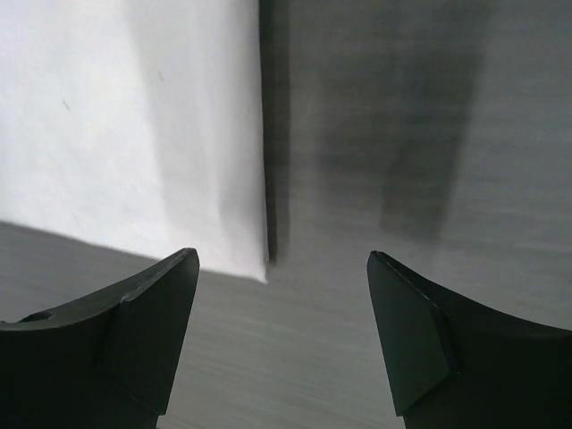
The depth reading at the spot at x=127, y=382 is 8 centimetres.
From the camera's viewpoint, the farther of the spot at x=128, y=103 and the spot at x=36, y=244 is the spot at x=36, y=244.
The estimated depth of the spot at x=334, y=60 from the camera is 14 centimetres.
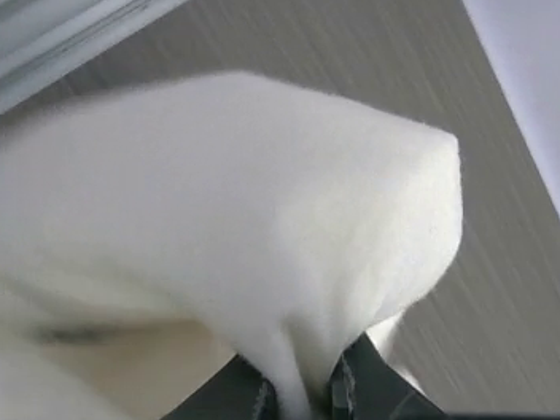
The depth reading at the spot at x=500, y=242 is 60 centimetres.
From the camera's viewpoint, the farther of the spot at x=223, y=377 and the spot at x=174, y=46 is the spot at x=174, y=46.
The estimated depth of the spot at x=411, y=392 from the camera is 9 centimetres.
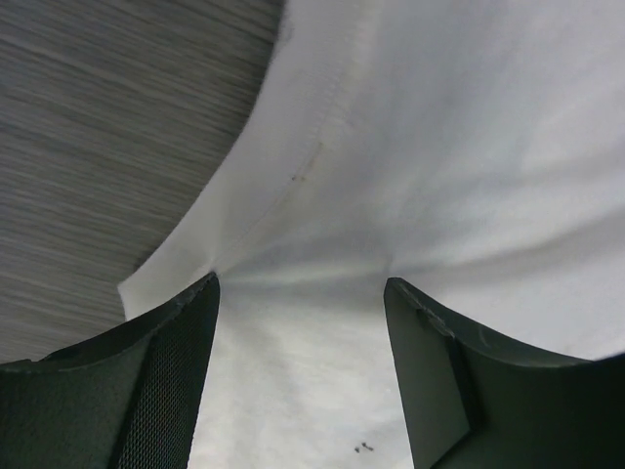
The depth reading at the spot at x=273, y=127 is 13 centimetres.
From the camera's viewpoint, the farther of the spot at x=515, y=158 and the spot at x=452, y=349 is the spot at x=515, y=158.
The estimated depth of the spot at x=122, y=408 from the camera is 7 centimetres.
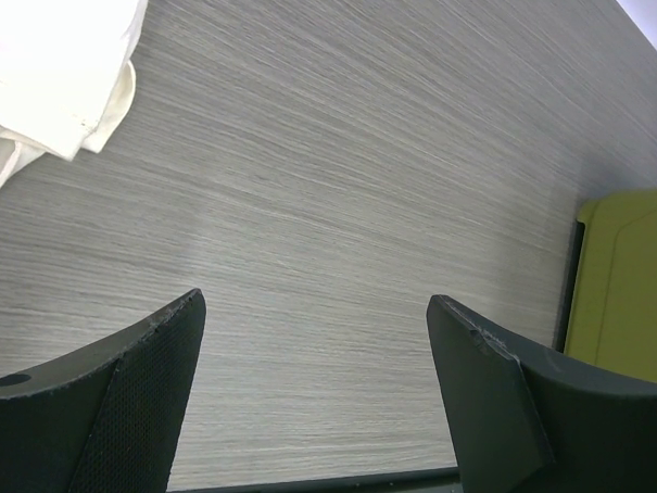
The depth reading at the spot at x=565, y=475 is 7 centimetres.
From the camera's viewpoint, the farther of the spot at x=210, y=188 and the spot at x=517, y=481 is the spot at x=210, y=188.
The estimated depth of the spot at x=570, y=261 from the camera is 61 centimetres.
